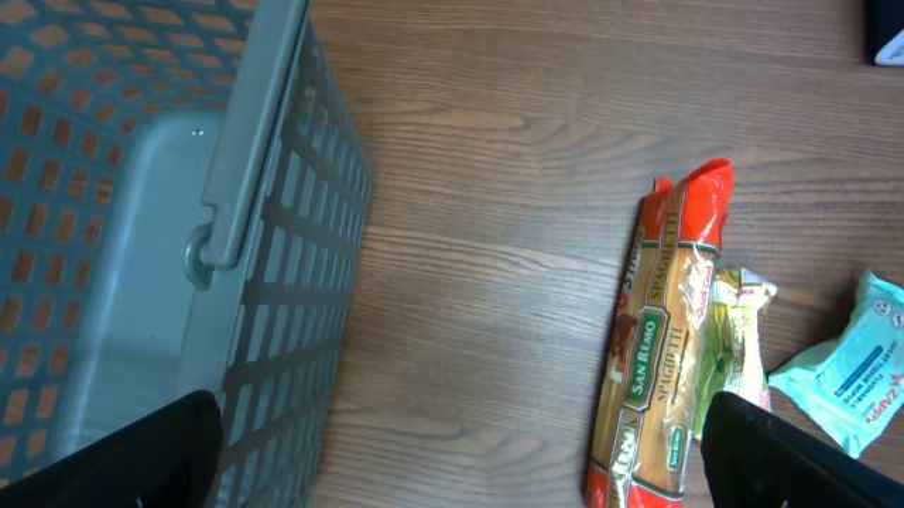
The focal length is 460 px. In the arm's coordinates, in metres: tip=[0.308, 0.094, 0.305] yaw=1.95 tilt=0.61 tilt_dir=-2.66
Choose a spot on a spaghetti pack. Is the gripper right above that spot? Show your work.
Spaghetti pack: pixel (657, 352)
Spot straight below the gripper: (479, 346)
Error right in the picture ≈ 0.135 m
Error up in the picture ≈ 0.000 m
Picture right, in the arm's axes = (cos(yaw), sin(yaw)) = (cos(1.95), sin(1.95)) = (-0.370, 0.929)
Picture up, in the arm's axes = (-sin(yaw), cos(yaw)) = (-0.929, -0.370)
Move = error right × picture right + error up × picture up = 0.135 × (-0.370, 0.929) + 0.000 × (-0.929, -0.370) = (-0.050, 0.125) m
Target = tip + move = (0.308, 0.094) + (-0.050, 0.125) = (0.258, 0.219) m
Length of the move = √((-0.050)² + 0.125²) = 0.135 m
Lined up (within 0.02 m)? 0.135 ≥ 0.02, so no
